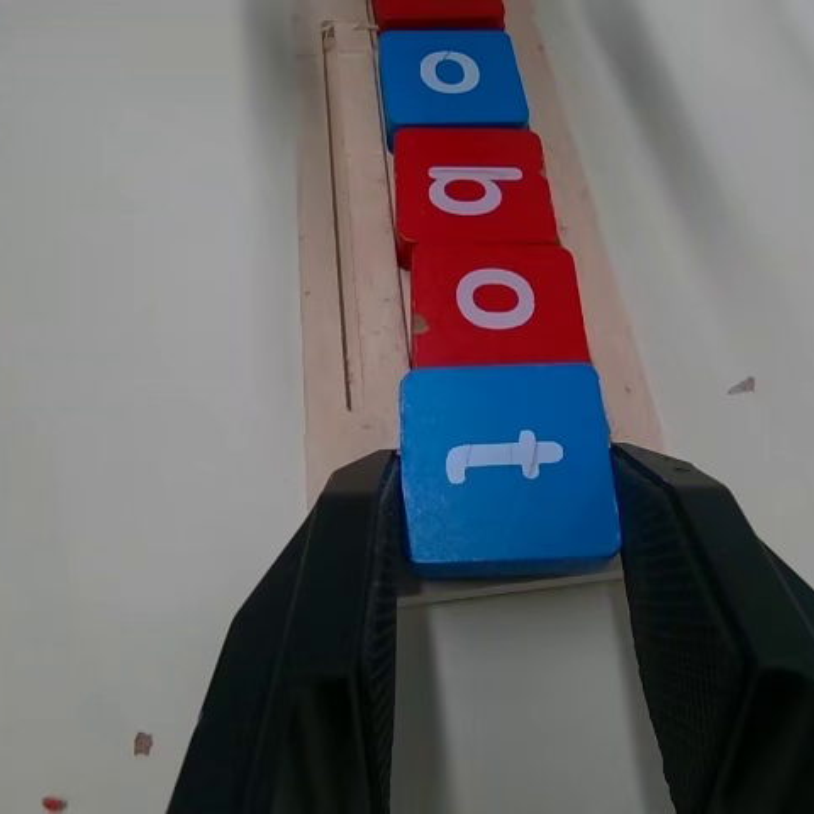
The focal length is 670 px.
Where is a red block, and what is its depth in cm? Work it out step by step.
Pixel: (489, 304)
Edges: (412, 306), (580, 306)
Size in pixels = 580 - 412 = 168 px
True size ≈ 3.1 cm
Depth = focal length · true size / size in pixels = 670 · 3.1 / 168 = 12.4 cm
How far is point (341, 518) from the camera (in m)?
0.08
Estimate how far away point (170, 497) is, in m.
0.11
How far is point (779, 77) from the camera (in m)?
0.17
